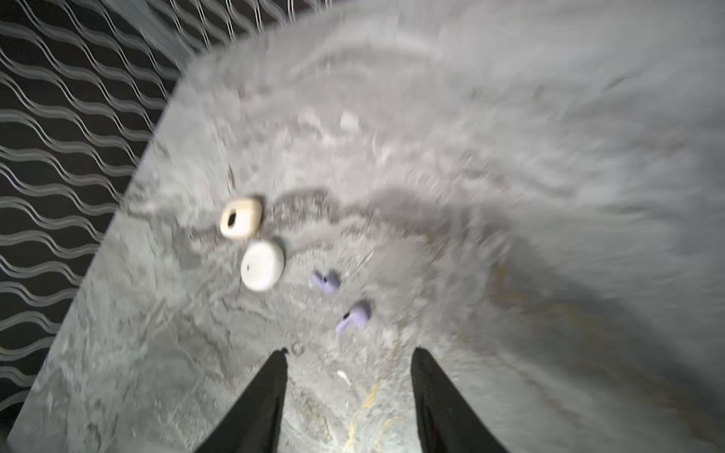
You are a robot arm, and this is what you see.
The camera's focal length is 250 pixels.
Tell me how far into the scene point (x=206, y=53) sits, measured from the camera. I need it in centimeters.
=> 55.4 cm
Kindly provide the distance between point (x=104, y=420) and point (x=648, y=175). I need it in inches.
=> 22.5 in
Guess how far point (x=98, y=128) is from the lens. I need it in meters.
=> 0.499 m
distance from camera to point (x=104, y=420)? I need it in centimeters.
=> 30.3 cm
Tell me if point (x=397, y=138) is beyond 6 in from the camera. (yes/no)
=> yes
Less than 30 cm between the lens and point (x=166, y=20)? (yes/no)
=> no
